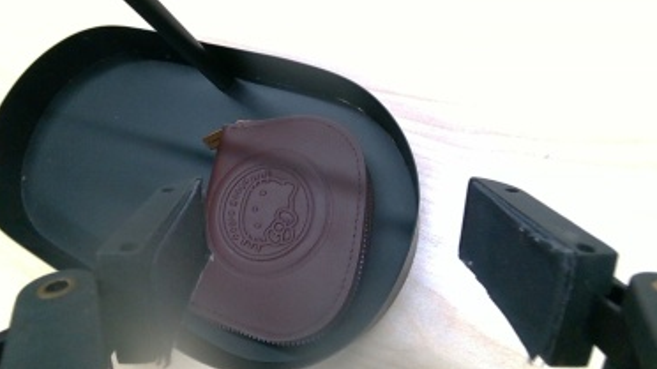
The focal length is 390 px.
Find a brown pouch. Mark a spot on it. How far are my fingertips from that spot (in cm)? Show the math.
Where the fingertips would meet: at (329, 200), depth ≈ 11.2 cm
Brown pouch: at (288, 193), depth ≈ 18.3 cm
Ahead = object depth - fingertip depth = 18.3 - 11.2 = 7.1 cm
Right of the fingertips ≈ -1.4 cm
Down from the fingertips ≈ 0.1 cm
Straight-line distance = sqrt(ahead^2 + right^2 + down^2) = sqrt(7.1^2 + (-1.4)^2 + 0.1^2) = 7.2 cm
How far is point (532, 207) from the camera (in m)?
0.083
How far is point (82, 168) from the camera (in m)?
0.265
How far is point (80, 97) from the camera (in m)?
0.288
